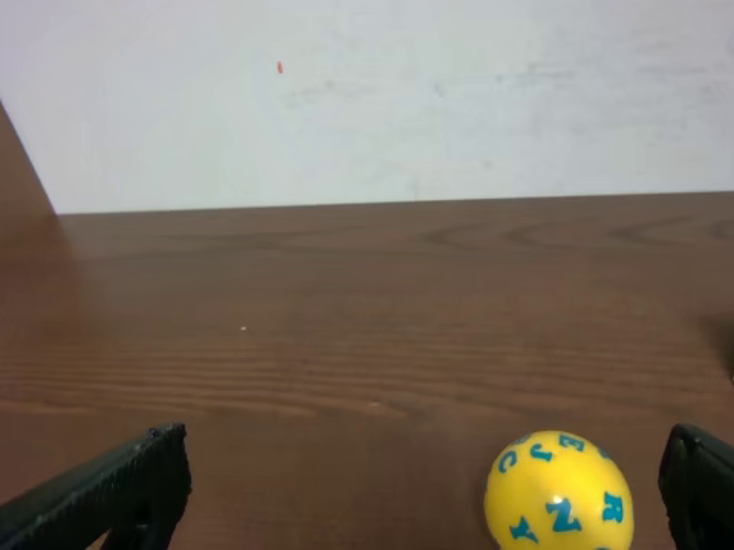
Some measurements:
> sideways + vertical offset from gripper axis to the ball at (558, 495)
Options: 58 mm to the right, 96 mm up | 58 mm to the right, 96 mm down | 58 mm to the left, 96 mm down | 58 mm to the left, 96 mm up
58 mm to the right, 96 mm down
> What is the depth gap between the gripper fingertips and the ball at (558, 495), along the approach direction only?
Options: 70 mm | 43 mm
70 mm
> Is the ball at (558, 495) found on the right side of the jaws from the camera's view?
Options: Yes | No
Yes
